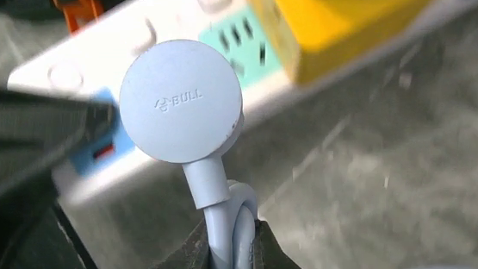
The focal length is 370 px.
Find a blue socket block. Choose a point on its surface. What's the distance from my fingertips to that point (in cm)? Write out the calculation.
Where the fingertips would meet: pixel (236, 227), depth ~ 14.9 cm
Blue socket block: pixel (234, 35), depth ~ 18.1 cm
Ahead = object depth - fingertip depth = 18.1 - 14.9 = 3.2 cm
Right of the fingertips ~ -0.2 cm
Down from the fingertips ~ -8.9 cm
Distance = sqrt(ahead**2 + right**2 + down**2) = sqrt(3.2**2 + (-0.2)**2 + (-8.9)**2) = 9.5 cm
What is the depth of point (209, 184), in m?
0.108
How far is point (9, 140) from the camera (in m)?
0.172
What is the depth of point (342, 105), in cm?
23.2
